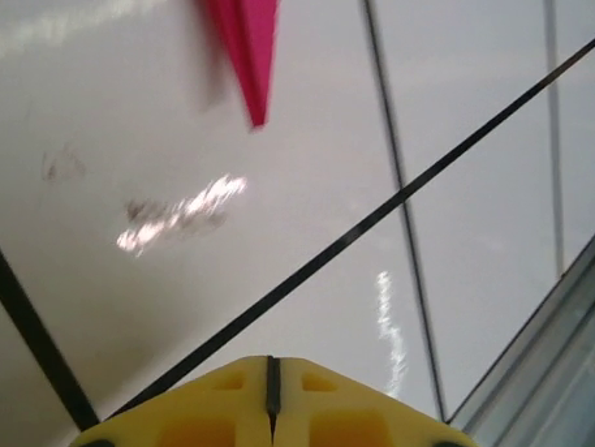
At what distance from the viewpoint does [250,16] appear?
9.0cm

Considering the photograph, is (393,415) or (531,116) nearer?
(393,415)

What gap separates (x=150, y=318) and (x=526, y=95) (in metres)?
0.160

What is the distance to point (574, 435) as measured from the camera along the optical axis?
0.313 m

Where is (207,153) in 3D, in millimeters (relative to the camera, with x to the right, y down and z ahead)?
(-18, -14, 103)

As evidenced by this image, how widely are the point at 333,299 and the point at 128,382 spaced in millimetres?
59

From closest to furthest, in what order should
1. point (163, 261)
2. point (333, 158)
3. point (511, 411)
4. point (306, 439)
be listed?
point (306, 439), point (163, 261), point (333, 158), point (511, 411)

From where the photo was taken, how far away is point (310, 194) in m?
0.126

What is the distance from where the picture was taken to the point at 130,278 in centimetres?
9.7

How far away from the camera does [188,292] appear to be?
0.107 metres

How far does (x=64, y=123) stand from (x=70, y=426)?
0.184 feet

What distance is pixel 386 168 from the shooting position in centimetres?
14.4

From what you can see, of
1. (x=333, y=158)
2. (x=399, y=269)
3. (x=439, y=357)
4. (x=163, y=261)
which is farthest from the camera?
(x=439, y=357)

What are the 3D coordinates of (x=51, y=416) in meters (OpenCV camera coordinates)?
(-0.045, 0.035, 0.092)

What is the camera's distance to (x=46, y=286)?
0.086 m

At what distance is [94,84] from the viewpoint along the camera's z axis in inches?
3.34

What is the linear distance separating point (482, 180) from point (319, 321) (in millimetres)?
84

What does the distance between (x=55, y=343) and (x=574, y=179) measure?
0.757 ft

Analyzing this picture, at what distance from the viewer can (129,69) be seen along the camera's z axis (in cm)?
8.8

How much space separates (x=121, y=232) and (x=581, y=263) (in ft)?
0.807

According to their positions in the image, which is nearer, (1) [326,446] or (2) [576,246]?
(1) [326,446]

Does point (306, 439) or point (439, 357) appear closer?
point (306, 439)

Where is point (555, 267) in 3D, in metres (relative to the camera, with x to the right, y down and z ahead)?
(0.118, 0.020, 0.245)
